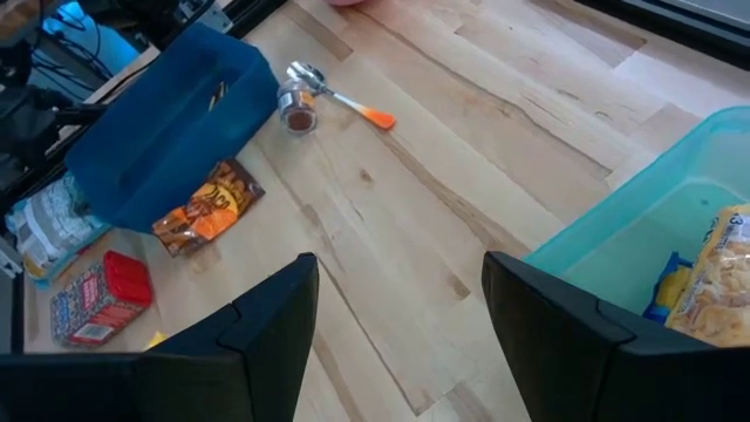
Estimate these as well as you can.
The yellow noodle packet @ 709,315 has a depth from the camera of 17.8 cm.
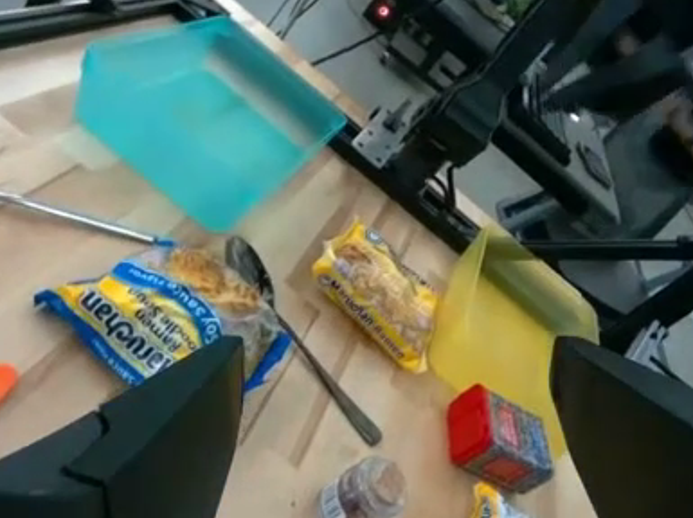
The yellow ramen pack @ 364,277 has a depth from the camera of 53.6 cm.
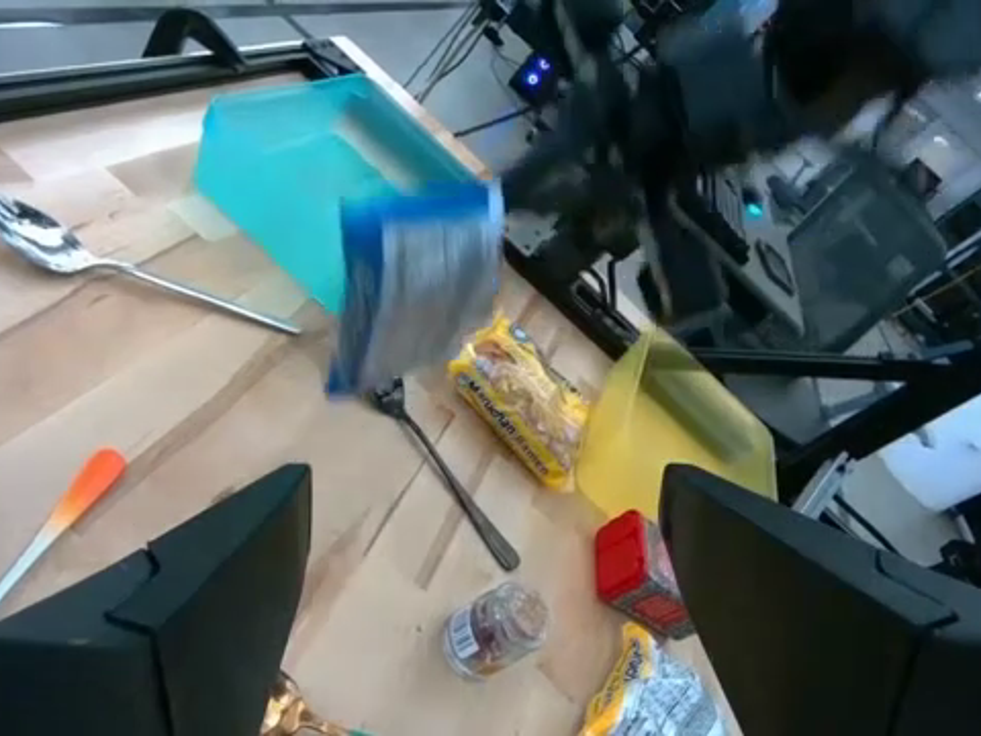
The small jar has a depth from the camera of 36.1 cm.
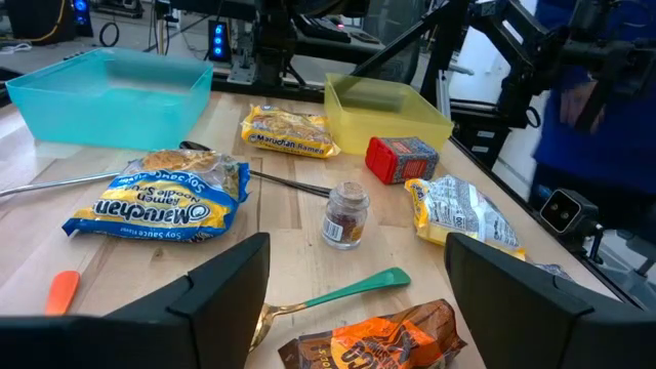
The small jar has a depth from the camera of 31.2 cm.
